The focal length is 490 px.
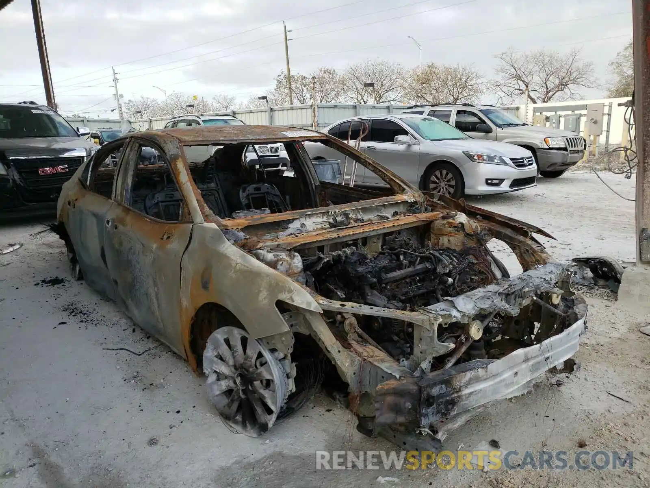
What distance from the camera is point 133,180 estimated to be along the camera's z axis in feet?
12.0

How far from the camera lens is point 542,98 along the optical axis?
39.8 meters

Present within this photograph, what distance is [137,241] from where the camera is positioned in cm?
333

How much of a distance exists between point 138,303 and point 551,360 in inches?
104

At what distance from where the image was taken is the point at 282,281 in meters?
2.39

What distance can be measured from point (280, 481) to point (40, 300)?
3.52 m

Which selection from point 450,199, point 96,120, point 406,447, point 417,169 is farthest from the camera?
point 96,120

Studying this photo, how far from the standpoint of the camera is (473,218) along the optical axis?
12.4ft

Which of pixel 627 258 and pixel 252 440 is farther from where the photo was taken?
pixel 627 258

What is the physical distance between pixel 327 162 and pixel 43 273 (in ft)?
12.5

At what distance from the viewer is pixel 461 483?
2.35 m

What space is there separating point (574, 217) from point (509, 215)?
3.16ft

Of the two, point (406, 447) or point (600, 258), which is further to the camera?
point (600, 258)

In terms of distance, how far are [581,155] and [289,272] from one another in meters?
11.0

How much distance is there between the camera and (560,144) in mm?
10922

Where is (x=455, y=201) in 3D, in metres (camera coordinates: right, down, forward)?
(1.03, -0.34, 3.87)

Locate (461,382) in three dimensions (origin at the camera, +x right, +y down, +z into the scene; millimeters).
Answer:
(605, 614, 2182)

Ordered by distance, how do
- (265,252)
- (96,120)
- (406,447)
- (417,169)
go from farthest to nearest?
(96,120)
(417,169)
(265,252)
(406,447)

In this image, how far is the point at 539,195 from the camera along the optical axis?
9.83 m

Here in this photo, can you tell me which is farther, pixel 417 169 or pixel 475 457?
pixel 417 169

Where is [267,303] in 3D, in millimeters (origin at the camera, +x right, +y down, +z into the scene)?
(-283, 291, 2406)

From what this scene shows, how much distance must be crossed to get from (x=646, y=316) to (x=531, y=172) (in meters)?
5.09

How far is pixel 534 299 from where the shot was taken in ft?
8.89
